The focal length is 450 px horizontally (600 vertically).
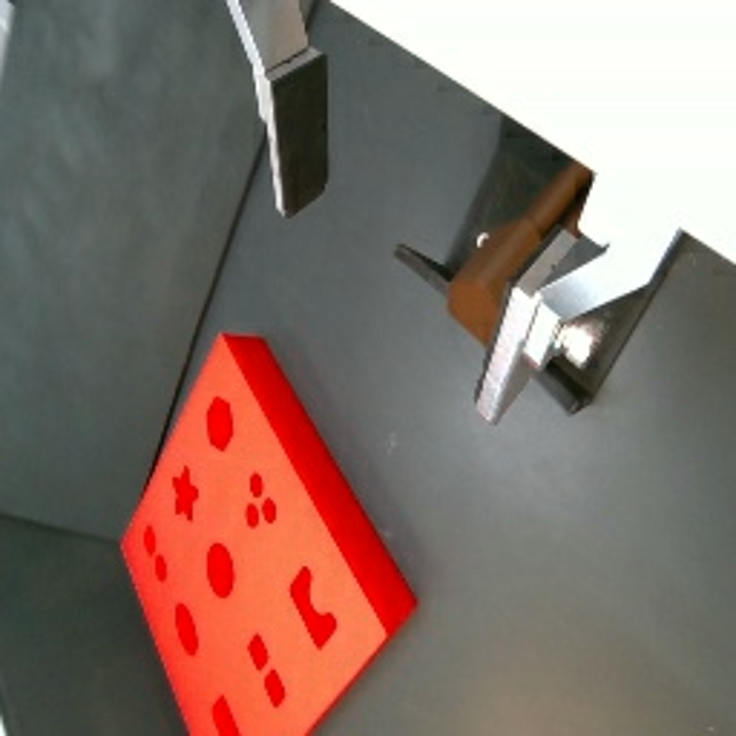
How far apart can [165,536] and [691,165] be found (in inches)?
18.16

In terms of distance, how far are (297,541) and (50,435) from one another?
0.328 metres

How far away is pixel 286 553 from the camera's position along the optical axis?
1.146 feet

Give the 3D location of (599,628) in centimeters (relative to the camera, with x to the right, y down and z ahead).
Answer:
(14.9, 11.9, 27.6)

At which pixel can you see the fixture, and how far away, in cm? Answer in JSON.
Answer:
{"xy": [265, 524], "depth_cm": 36.0}

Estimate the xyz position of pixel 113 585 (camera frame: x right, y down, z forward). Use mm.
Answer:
(-285, 186, 517)

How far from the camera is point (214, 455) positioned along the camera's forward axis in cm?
39.5

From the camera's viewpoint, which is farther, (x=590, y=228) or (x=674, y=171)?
(x=590, y=228)

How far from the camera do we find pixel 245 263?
44.3 centimetres

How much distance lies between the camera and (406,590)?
0.342 meters

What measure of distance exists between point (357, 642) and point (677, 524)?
0.206 meters

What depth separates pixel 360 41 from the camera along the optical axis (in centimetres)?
37.1

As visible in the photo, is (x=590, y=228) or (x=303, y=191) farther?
(x=303, y=191)

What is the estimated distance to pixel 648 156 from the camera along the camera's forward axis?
0.214ft

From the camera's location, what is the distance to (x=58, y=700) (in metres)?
0.430

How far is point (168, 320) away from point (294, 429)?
0.612 ft

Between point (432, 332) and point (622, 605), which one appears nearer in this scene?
point (622, 605)

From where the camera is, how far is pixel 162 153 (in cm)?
41.1
